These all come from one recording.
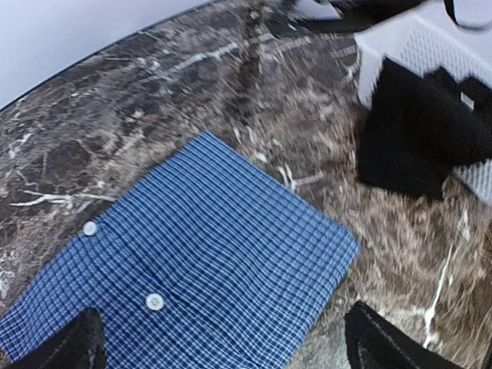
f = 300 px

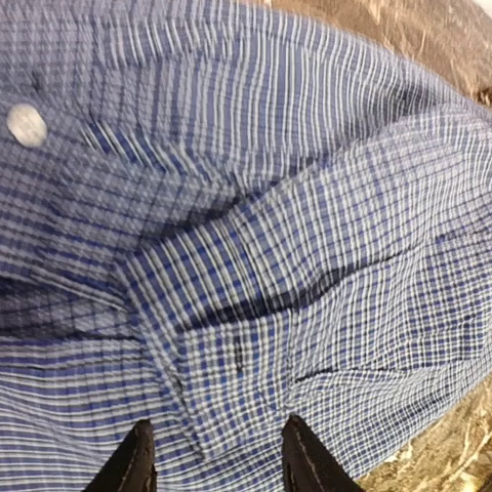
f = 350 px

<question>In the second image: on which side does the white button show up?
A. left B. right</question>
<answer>A</answer>
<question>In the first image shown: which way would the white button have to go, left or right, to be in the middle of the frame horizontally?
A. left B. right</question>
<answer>B</answer>
